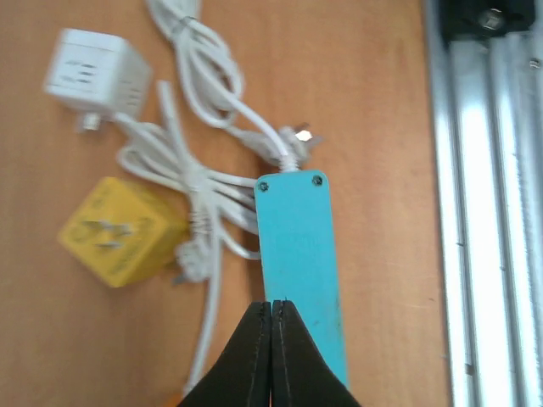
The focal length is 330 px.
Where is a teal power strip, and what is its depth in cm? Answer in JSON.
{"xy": [293, 199], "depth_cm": 20.4}
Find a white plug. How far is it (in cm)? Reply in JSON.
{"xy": [98, 75], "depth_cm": 25.5}
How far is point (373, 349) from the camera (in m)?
0.256
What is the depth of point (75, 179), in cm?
30.8
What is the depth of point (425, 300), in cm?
25.5
